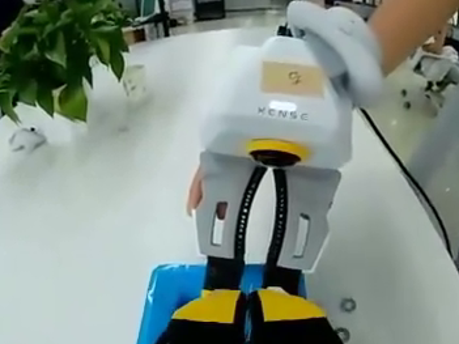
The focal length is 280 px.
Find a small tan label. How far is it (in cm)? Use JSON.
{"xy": [283, 79], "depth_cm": 10.6}
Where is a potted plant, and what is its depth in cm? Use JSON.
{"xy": [71, 33], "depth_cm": 35.5}
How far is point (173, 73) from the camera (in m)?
0.818
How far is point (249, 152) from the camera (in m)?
0.119
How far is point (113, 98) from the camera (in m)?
0.694
